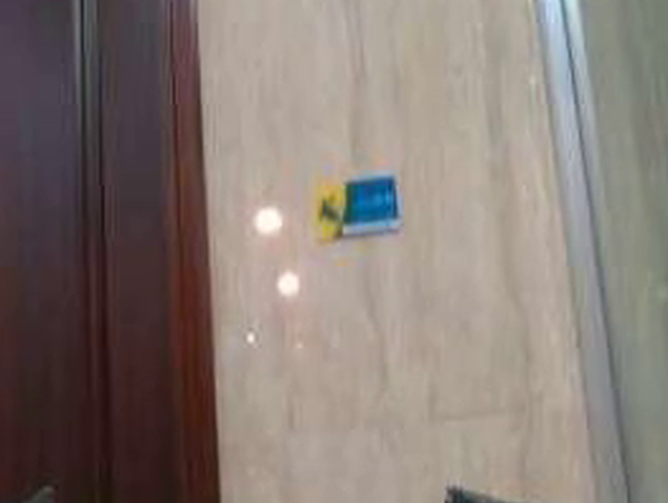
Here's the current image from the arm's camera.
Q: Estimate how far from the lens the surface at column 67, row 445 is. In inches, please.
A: roughly 46.7 in
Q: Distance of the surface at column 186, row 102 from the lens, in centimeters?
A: roughly 116.9 cm
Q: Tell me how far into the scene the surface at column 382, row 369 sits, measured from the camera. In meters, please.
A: roughly 1.128 m
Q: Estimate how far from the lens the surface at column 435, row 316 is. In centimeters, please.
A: roughly 114.1 cm
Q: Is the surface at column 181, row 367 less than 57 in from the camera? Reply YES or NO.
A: YES
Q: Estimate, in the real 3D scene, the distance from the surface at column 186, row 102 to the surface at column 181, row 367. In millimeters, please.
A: roughly 284 mm
